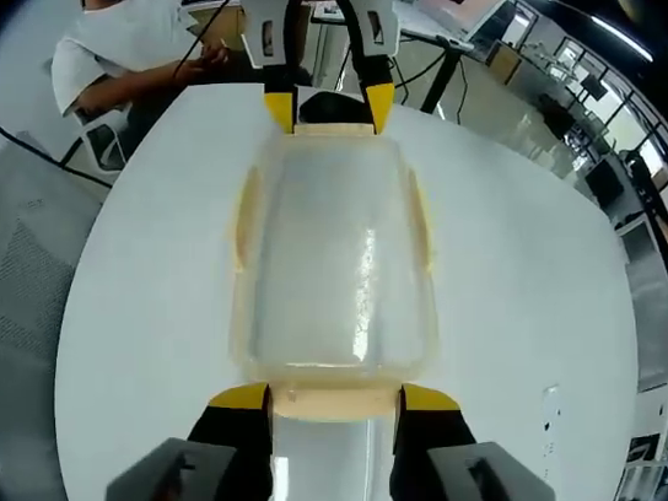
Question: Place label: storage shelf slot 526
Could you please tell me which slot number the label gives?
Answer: Slot 526

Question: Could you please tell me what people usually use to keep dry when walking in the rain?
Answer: An umbrella or raincoat

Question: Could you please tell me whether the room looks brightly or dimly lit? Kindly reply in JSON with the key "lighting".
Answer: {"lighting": "bright"}

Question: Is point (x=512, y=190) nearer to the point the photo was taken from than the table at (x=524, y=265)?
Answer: no

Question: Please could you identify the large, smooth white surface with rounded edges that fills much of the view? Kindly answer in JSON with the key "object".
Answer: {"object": "table"}

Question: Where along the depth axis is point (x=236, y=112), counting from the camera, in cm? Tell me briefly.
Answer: The image puts point (x=236, y=112) at a depth of 31.7 centimetres.

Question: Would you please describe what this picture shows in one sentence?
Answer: Black and yellow gripper fingers are at both ends of a translucent, pale plastic object over a white table, with a seated person and an office-like room in the background.

